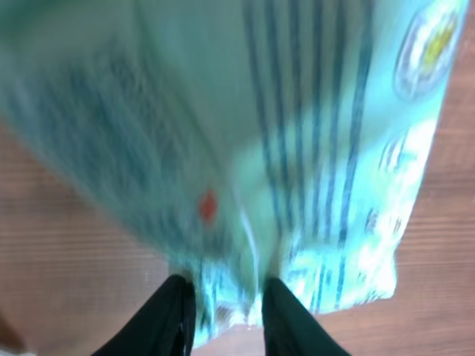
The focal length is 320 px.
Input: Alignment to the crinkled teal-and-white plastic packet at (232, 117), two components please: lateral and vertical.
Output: 2mm to the right, then 51mm up.
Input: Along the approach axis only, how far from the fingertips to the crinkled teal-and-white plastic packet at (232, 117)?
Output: 5mm.
